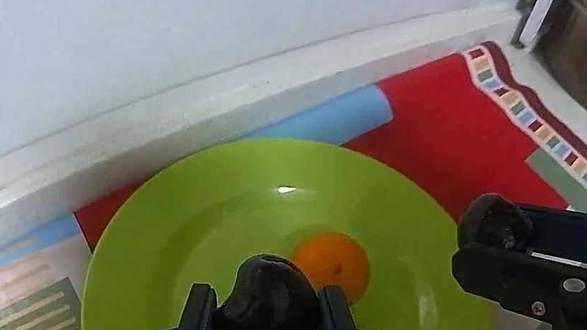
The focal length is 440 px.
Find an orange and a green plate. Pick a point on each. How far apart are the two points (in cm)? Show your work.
Orange: at (335, 266), depth ≈ 20.8 cm
Green plate: at (157, 244), depth ≈ 23.1 cm
Difference in the image plane ≈ 9.3 cm
Depth difference = 23.1 − 20.8 = 2.3 cm
Straight-line distance = √(difference in the image plane² + depth difference²) = √(9.3² + 2.3²) = 9.6 cm
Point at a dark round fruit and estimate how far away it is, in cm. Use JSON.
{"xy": [268, 321], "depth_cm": 10.5}
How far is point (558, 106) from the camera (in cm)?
40.3
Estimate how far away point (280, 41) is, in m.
0.271
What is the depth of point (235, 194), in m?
0.260
